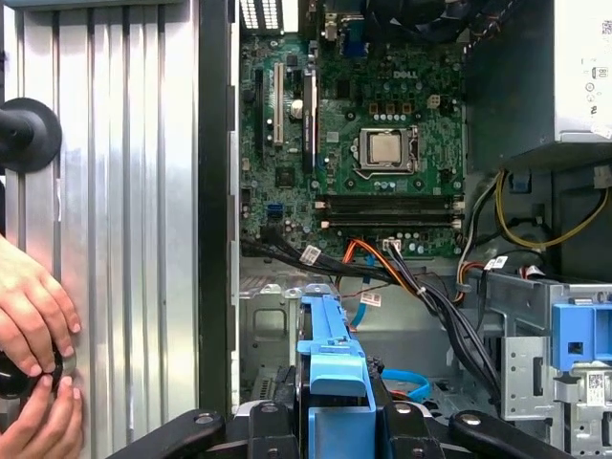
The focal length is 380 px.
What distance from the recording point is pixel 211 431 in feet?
0.321

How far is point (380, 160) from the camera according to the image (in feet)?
1.347

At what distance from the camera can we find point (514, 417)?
271 mm

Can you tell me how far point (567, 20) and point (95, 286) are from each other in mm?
508

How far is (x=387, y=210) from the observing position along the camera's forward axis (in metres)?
0.411

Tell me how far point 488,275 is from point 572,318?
9.2cm

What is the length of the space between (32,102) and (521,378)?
0.551 m

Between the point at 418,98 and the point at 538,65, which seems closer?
the point at 538,65

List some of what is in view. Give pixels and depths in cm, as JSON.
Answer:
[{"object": "table", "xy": [115, 190], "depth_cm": 43.0}]

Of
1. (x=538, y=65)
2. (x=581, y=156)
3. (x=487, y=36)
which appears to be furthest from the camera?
(x=487, y=36)

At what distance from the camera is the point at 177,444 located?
92 mm

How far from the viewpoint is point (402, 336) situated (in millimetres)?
434

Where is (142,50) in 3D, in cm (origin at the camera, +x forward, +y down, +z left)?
(43.2, -21.3, 18.7)

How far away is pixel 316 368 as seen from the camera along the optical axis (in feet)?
0.389

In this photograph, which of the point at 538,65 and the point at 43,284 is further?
the point at 43,284

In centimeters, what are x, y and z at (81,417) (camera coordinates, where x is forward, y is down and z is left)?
(41.8, 20.3, 24.8)

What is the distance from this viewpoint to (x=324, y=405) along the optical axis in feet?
0.387

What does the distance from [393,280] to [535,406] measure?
0.148 meters
